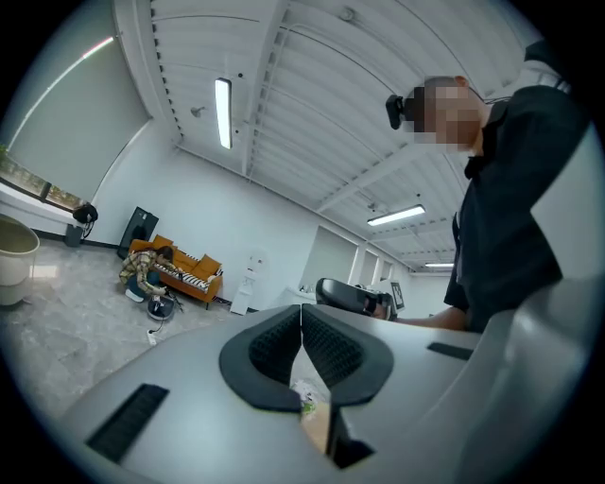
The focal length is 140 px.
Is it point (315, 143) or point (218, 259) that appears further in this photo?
point (218, 259)

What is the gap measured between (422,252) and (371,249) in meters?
1.724

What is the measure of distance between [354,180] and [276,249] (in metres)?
2.171

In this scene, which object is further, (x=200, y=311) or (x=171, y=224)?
(x=171, y=224)

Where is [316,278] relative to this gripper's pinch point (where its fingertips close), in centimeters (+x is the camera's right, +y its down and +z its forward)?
(37.5, 102.4, 342.5)

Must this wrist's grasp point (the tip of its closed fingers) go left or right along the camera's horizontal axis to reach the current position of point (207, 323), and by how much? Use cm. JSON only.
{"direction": "left", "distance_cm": 131.9}

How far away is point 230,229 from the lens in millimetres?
2880

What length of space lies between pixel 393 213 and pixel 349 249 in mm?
2045

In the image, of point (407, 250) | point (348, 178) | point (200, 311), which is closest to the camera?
point (200, 311)

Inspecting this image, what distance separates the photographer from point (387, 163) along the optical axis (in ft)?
5.375

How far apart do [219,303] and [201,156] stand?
130.64 inches

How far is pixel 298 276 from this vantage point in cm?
329.8

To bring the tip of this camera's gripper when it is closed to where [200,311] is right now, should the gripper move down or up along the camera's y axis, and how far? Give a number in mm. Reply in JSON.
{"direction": "down", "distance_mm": 1133}

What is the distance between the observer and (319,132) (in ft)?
5.574

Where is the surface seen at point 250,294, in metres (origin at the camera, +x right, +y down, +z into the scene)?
(-0.994, 1.128, 2.550)

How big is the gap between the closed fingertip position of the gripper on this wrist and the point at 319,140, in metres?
2.254

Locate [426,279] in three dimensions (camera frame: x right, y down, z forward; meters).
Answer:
(4.779, 1.637, 4.237)

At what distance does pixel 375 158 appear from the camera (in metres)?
1.744

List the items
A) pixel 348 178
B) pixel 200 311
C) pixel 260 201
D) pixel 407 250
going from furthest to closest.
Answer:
1. pixel 407 250
2. pixel 260 201
3. pixel 348 178
4. pixel 200 311

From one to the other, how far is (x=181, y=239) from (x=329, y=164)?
3.254 metres

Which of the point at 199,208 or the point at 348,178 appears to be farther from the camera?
the point at 199,208

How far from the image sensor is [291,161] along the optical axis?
2426 millimetres

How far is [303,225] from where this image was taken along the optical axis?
3.565 m

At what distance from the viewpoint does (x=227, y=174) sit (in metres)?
3.001

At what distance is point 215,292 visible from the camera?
2.282 metres

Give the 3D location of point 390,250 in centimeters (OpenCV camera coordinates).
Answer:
(307.4, 49.9, 438.0)

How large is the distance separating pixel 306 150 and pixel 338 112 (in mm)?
826
